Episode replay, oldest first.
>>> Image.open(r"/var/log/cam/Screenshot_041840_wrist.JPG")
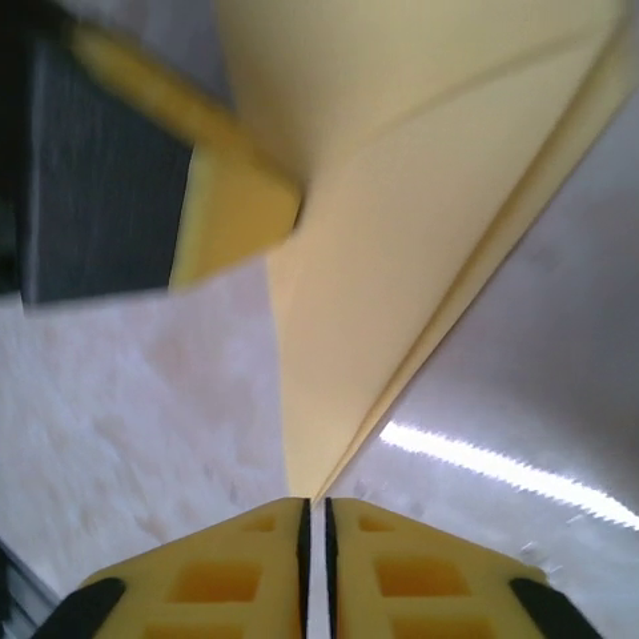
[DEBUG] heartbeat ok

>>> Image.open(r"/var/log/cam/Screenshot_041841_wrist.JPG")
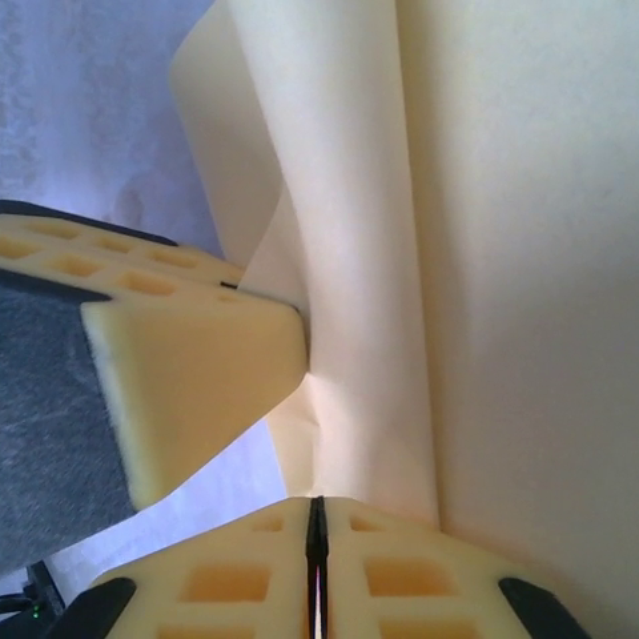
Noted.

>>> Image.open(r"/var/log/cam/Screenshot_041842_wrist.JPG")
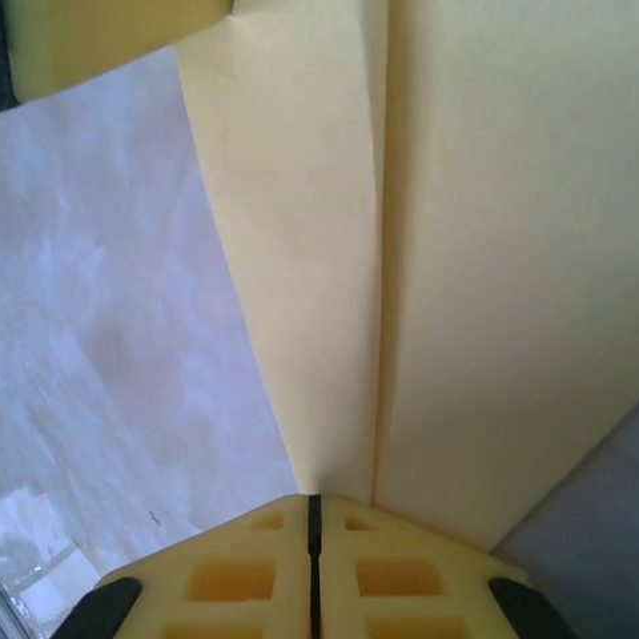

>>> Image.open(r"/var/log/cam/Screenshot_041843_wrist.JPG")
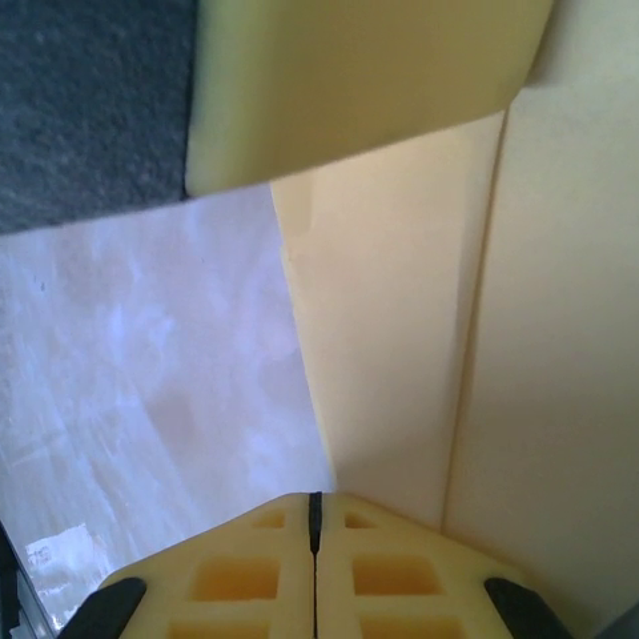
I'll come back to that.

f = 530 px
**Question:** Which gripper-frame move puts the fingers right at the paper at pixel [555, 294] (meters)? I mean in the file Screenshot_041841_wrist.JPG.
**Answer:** 0.029 m right, 0.048 m up and 0.009 m back to reach the paper at pixel [555, 294].

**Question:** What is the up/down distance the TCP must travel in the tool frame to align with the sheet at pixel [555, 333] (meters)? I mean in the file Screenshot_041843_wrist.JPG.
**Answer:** Looks like 0.044 m up.

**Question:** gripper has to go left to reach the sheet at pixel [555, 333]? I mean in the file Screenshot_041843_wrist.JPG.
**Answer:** Nope.

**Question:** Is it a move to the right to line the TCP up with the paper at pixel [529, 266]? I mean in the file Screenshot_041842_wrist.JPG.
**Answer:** Yep.

